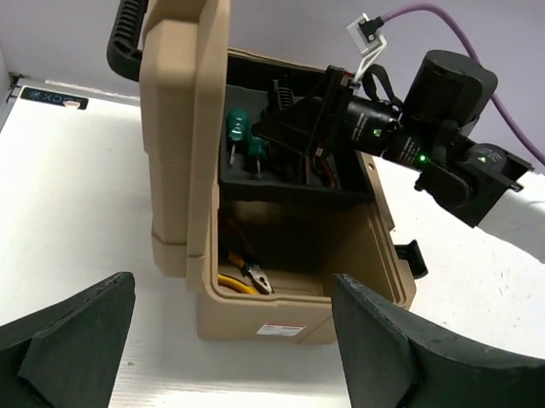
Does the black handle seen at (x=122, y=53) appear somewhere other than left of the photo's centre?
[a] no
[b] yes
[a]
If I exchange the positions of the black handle seen at (x=122, y=53) and the green screwdriver seen at (x=238, y=121), which way does the black handle seen at (x=122, y=53) travel in this photo, right or left?
[a] left
[b] right
[b]
